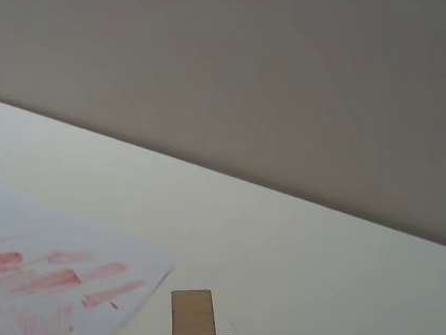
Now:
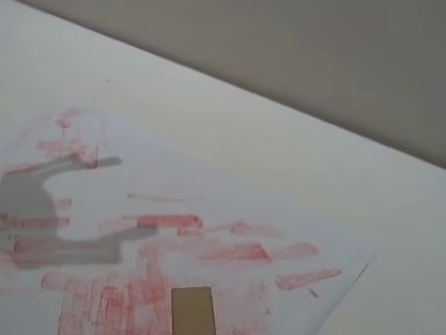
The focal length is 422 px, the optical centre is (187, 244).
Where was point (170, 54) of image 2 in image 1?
[13, 100]
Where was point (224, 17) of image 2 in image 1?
[52, 65]
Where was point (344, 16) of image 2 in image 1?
[148, 60]
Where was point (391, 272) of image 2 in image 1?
[187, 277]
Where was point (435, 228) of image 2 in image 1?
[231, 233]
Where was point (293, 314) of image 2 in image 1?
[94, 326]
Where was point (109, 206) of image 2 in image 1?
out of view
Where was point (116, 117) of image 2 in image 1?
out of view
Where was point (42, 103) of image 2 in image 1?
out of view
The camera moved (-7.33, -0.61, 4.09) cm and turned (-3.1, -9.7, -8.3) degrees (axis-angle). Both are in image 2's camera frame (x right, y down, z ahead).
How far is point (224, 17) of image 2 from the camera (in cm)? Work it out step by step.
Same point in image 1: (52, 65)
Lens distortion: small
With the camera's turn undone = (52, 65) rotated by (3.1, 9.7, 8.3) degrees = (153, 32)
Disparity in x = 153 - 224 = -71 px
Pixels from centre = 153 - 187 = -34 px
Depth = (focal length * move right - pixels from centre * move ahead) / disparity = (422 * (-7.33) - (-34) * 4.09) / (-71) = (-3093.26 - (-139.06)) / (-71) = -2954.2 / (-71) = 41.6 cm
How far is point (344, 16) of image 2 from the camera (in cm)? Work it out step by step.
Same point in image 1: (148, 60)
Lens distortion: small
With the camera's turn undone = (148, 60) rotated by (3.1, 9.7, 8.3) degrees = (249, 33)
Disparity in x = 249 - 344 = -95 px
Pixels from centre = 249 - 187 = 62 px
Depth = (focal length * move right - pixels from centre * move ahead) / disparity = (422 * (-7.33) - 62 * 4.09) / (-95) = (-3093.26 - 253.58) / (-95) = -3346.84 / (-95) = 35.2 cm
